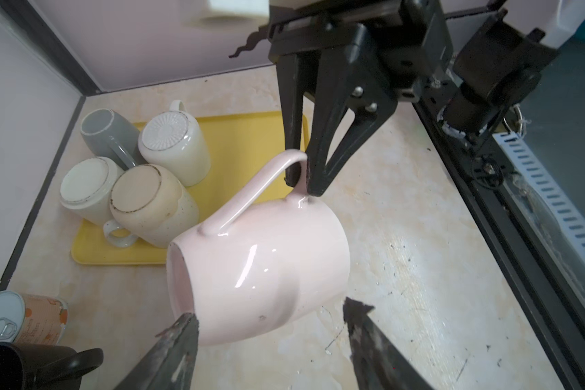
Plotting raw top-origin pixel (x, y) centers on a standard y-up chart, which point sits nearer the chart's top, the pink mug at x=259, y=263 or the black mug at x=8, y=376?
the black mug
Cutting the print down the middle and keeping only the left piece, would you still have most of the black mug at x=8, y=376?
yes
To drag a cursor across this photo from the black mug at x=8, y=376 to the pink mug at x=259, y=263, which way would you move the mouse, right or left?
right
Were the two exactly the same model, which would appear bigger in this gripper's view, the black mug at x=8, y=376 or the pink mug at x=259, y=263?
the pink mug
